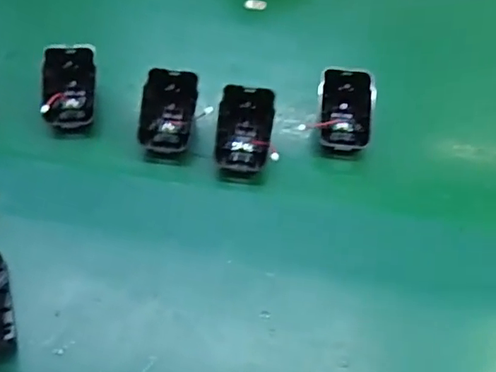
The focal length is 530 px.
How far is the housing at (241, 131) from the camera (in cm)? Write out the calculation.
Edges: (249, 87), (239, 178)
Physical size ≈ 7.3 cm
Apparent size = √((249 − 239)² + (178 − 87)²) = 92 px
Distance from the camera = focal length × physical size ÷ apparent size = 530 × 7.3 ÷ 92 = 42.1 cm
